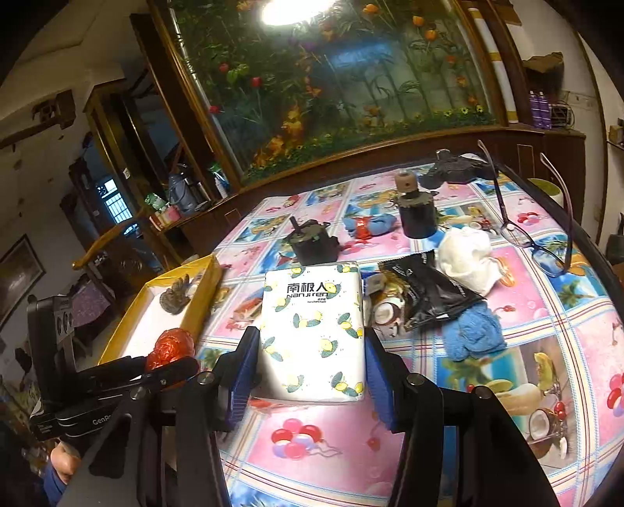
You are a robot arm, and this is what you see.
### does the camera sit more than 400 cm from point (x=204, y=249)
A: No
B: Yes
A

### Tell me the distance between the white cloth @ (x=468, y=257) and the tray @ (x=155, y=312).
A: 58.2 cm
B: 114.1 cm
A

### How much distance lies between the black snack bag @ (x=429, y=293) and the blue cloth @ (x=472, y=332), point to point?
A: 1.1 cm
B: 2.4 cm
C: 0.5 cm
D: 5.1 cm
D

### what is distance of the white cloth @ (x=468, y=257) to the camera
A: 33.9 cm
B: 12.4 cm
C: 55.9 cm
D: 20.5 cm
D

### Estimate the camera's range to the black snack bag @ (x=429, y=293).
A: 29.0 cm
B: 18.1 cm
B

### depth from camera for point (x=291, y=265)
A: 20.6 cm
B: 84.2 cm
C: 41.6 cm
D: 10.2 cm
C

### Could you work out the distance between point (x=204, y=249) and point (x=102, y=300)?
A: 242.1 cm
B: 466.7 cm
A

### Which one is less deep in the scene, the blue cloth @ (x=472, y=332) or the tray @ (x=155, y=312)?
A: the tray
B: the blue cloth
B

